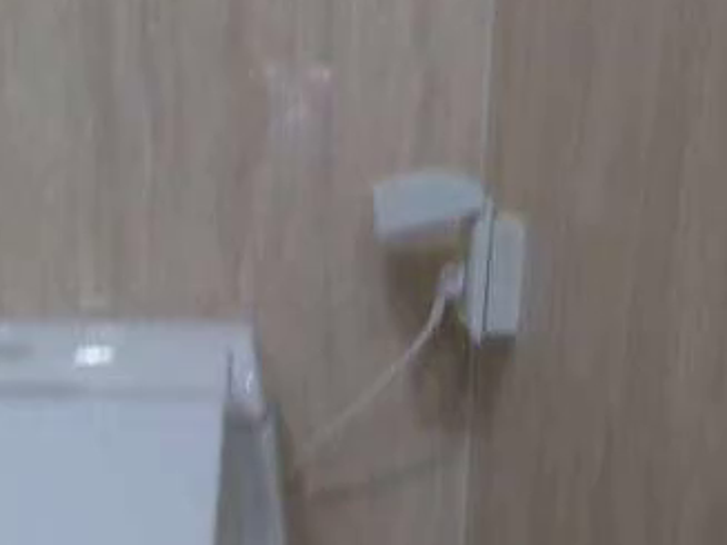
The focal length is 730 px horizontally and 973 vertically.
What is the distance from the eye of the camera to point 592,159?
0.631 meters

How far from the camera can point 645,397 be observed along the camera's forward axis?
52.3 centimetres

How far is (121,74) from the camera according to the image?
80.3 centimetres

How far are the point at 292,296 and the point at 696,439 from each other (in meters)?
0.473

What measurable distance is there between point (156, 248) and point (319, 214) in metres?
0.189

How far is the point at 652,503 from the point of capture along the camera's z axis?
0.504 metres

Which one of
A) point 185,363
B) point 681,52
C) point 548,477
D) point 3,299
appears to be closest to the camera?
point 681,52

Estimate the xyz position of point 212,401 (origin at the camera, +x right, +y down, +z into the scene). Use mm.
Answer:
(-113, 72, 520)

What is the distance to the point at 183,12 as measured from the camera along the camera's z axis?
2.658 ft

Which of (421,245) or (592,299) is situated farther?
(421,245)

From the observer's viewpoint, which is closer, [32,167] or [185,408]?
[185,408]

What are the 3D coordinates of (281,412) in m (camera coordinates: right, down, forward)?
(-0.098, 0.124, 0.831)

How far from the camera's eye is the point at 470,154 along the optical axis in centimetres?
84.2

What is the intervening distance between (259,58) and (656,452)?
52.8cm

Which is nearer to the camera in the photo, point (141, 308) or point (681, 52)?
point (681, 52)

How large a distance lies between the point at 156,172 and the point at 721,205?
57.9cm

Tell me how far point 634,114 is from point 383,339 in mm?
359

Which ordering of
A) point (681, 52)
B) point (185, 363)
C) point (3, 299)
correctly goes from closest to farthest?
point (681, 52) < point (185, 363) < point (3, 299)

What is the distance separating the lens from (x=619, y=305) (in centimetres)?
57.2

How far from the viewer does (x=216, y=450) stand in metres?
0.484

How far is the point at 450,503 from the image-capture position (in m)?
0.843

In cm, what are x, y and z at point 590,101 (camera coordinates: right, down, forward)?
(19.3, -10.8, 64.3)

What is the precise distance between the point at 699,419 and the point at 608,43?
0.261m
